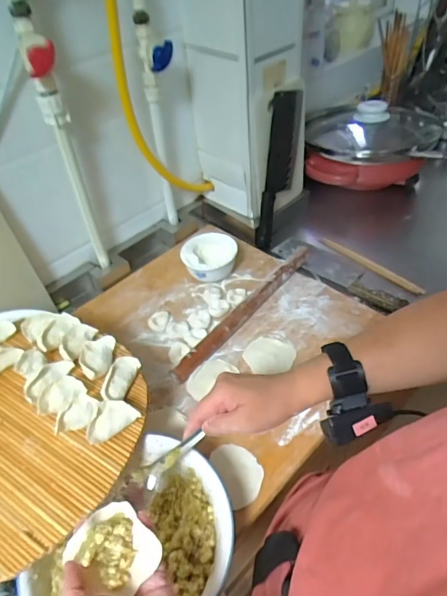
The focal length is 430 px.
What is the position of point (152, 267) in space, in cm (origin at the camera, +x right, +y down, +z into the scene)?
(-14.5, -6.3, 87.1)

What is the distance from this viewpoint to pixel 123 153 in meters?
0.805

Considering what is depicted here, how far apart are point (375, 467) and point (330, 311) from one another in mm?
439

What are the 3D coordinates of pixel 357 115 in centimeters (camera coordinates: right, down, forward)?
(31.0, -42.2, 98.6)

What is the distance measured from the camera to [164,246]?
94.6 cm

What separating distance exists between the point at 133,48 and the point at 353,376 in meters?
0.618

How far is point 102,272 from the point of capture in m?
0.854

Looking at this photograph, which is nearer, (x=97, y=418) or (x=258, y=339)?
(x=97, y=418)

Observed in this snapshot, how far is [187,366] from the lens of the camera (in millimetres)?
656

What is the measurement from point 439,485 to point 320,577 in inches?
5.14

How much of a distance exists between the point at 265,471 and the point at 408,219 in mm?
689

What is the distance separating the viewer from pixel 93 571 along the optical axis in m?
0.355

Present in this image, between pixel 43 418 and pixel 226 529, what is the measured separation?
0.258 m

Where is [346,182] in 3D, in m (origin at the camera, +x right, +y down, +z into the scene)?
(0.273, -0.256, 0.945)

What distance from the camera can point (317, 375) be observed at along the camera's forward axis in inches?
16.55

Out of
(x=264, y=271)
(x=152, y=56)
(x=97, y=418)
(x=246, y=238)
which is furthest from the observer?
(x=246, y=238)

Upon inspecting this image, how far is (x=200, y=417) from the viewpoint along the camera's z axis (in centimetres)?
43.2

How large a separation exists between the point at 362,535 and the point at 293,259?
0.561 metres

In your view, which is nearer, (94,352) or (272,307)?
(94,352)

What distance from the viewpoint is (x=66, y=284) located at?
0.843 meters

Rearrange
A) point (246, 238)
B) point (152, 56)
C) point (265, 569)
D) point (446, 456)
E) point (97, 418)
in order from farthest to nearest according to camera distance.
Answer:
point (246, 238), point (152, 56), point (97, 418), point (265, 569), point (446, 456)

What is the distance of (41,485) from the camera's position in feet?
1.545
